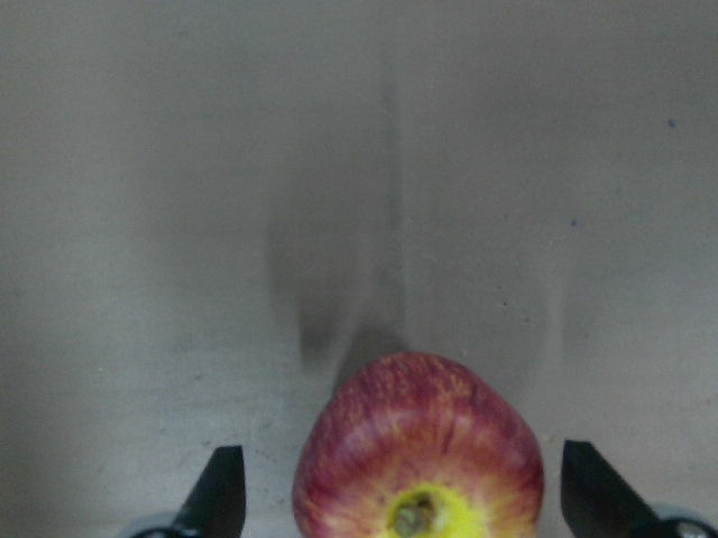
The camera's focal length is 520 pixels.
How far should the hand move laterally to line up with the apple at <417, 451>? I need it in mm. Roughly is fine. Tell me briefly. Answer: 1 mm right to line up with the apple at <417, 451>.
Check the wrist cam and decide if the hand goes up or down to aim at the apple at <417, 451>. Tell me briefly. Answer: Up, in the camera frame.
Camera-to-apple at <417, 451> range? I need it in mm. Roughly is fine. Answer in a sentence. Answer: That's 119 mm.
